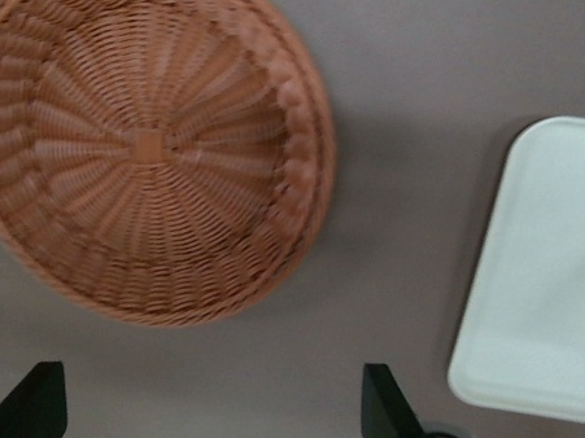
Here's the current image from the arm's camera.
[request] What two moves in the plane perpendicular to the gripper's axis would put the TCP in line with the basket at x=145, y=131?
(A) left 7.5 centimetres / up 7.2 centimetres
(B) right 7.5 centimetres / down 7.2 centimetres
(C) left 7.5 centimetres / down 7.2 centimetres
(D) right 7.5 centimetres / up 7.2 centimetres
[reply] A
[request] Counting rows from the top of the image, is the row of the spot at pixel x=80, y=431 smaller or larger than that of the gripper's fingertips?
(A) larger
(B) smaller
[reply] A
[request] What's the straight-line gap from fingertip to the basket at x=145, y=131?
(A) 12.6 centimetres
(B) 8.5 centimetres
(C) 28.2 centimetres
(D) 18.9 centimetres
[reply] C
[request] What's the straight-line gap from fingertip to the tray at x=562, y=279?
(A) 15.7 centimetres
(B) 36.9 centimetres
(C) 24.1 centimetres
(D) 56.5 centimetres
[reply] B
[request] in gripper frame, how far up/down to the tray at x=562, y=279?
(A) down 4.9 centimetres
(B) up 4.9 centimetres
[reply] A
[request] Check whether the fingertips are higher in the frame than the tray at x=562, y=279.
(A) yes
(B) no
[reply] B
